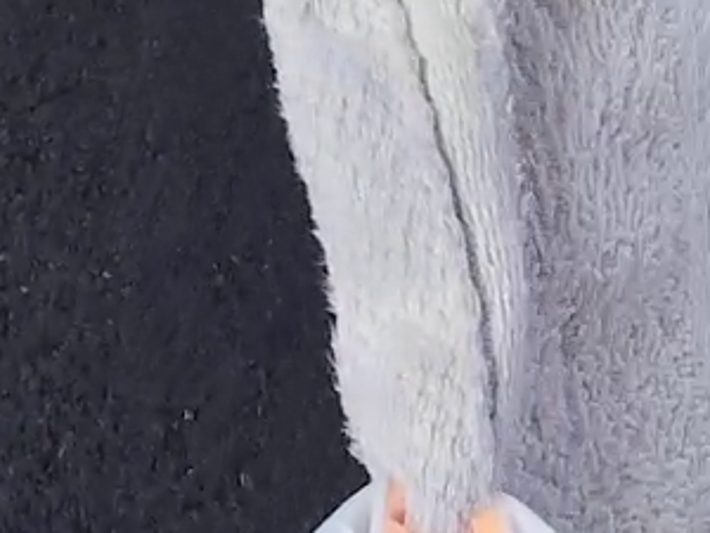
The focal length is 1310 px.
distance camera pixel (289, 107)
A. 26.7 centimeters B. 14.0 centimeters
B. 14.0 centimeters
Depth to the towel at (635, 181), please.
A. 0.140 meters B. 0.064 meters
A. 0.140 meters
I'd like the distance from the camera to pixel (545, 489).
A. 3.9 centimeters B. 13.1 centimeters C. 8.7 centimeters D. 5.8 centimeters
B. 13.1 centimeters
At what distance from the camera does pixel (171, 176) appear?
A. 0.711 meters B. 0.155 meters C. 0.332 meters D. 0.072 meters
B. 0.155 meters
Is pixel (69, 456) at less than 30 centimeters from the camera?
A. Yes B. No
A. Yes
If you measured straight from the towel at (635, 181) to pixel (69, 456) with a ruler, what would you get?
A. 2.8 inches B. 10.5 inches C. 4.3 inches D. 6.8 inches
A. 2.8 inches
